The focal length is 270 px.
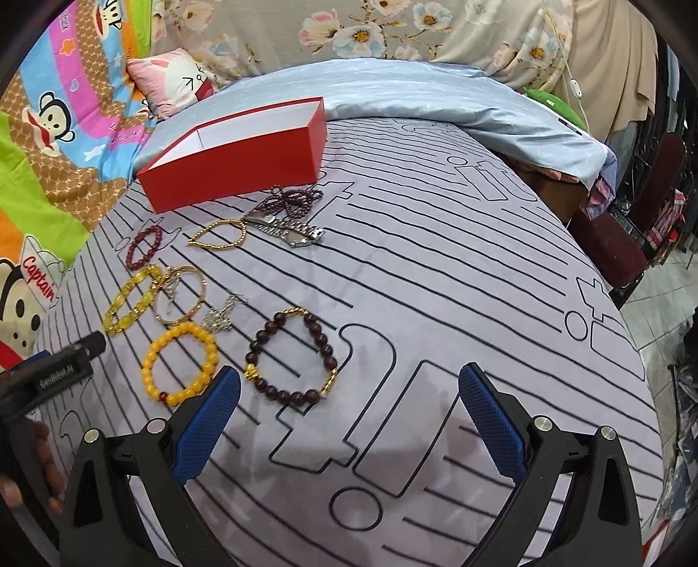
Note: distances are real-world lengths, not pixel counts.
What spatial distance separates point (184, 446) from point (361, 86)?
737 millimetres

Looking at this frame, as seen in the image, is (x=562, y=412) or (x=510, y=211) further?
(x=510, y=211)

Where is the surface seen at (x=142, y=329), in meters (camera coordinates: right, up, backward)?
(-0.173, -0.030, -0.175)

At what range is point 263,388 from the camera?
0.463 ft

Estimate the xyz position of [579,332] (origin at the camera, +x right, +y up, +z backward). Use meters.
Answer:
(0.167, -0.028, -0.144)

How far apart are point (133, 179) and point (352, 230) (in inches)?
22.31

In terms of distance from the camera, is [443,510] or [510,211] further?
[510,211]

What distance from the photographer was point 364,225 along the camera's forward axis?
22.4 cm

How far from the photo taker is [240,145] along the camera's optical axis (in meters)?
0.23

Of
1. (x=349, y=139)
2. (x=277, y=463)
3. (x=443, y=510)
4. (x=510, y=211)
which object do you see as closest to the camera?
(x=443, y=510)

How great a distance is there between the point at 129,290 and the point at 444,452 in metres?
0.29

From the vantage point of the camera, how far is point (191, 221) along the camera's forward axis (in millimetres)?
256

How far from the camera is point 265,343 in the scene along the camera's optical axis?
0.535ft

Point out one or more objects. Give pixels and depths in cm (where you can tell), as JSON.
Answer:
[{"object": "dark chair", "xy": [624, 236]}, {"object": "pale blue blanket", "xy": [415, 96], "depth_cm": 44.0}, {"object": "open red box", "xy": [236, 155], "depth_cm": 23.7}, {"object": "silver watch band", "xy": [286, 229]}, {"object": "small silver charm", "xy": [220, 315], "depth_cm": 17.5}, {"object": "orange bead bracelet", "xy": [180, 364]}]

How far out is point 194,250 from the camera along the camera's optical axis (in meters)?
0.23

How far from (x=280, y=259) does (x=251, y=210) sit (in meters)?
0.09

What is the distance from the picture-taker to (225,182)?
0.26 metres

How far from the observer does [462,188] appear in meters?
0.25
